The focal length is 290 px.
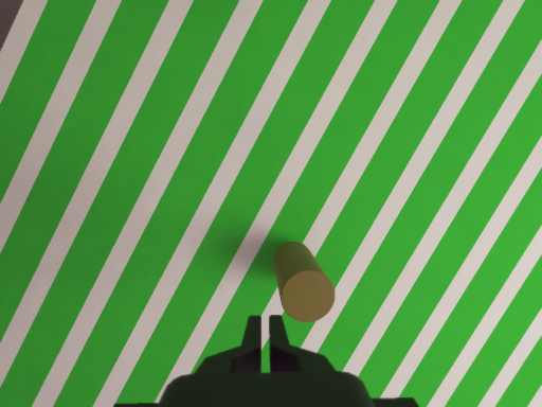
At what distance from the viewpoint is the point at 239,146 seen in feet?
0.725

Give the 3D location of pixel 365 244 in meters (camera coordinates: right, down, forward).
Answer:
(0.077, 0.033, 0.236)

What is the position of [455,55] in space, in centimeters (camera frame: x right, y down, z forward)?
(14.2, -11.4, 22.3)

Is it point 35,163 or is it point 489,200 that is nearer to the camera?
point 35,163

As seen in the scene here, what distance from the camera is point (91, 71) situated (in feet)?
0.683

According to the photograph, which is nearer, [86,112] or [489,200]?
[86,112]

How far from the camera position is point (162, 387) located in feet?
0.787

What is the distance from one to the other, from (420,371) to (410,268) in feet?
0.310

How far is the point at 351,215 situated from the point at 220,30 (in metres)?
0.171

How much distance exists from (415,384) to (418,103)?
9.39 inches

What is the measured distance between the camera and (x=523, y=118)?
0.232 m

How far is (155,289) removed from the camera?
0.230m

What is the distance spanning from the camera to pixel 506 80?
227 millimetres

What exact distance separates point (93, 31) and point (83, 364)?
0.255m

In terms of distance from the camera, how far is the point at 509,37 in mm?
224

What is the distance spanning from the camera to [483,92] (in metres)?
0.227

